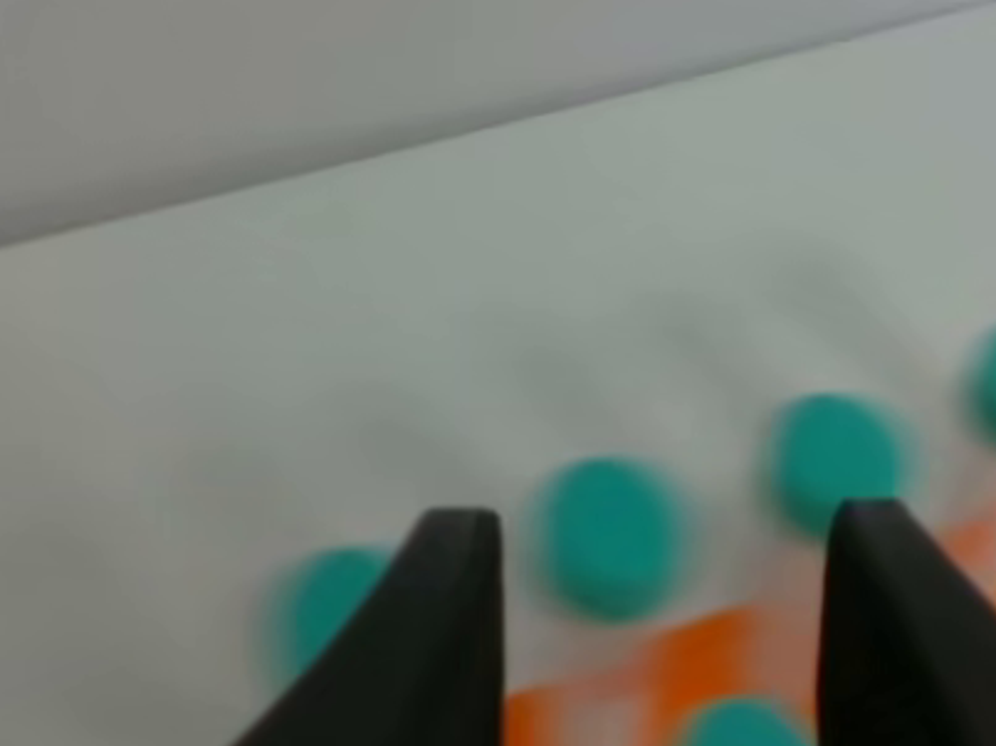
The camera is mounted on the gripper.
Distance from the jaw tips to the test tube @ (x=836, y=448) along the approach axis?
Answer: about 8.4 cm
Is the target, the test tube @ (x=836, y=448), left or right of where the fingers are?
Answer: right
